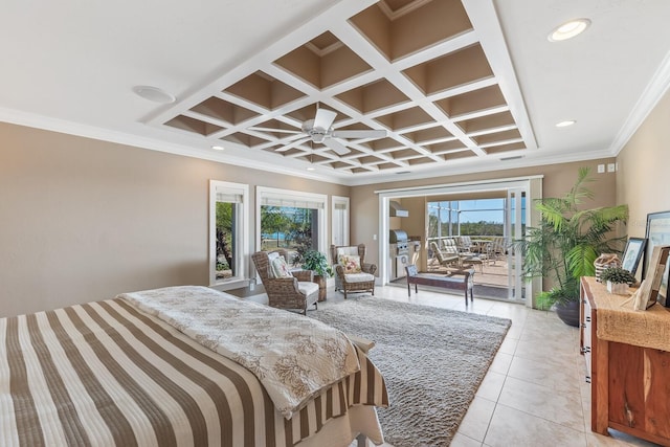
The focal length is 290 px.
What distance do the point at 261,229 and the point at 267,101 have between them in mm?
2720

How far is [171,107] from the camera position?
2.71 meters

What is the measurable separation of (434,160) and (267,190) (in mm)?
2889

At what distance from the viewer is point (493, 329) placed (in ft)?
12.2

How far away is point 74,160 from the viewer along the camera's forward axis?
312 centimetres

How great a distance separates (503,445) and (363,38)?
104 inches

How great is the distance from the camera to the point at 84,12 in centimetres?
152

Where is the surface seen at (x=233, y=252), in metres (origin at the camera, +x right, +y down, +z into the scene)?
(-1.63, 0.47, 4.71)

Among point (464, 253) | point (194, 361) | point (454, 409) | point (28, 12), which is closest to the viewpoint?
point (194, 361)

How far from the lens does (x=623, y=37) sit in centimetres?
171

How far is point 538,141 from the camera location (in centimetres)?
377

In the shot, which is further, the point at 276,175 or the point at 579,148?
the point at 276,175

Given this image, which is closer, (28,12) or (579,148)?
(28,12)

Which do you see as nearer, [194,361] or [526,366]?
[194,361]

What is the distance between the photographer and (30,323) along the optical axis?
1827mm

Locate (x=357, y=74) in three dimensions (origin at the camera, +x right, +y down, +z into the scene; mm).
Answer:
(167, -1101, 2154)

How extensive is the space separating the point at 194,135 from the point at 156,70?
1.47m

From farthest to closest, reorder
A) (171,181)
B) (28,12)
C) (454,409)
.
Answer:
(171,181)
(454,409)
(28,12)

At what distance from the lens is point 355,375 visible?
4.95 feet

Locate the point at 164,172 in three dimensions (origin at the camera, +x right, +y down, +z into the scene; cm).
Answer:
(-223, -67, 382)

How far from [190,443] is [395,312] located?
3826 mm

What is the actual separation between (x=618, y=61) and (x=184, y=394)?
311cm

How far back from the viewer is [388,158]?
4703mm
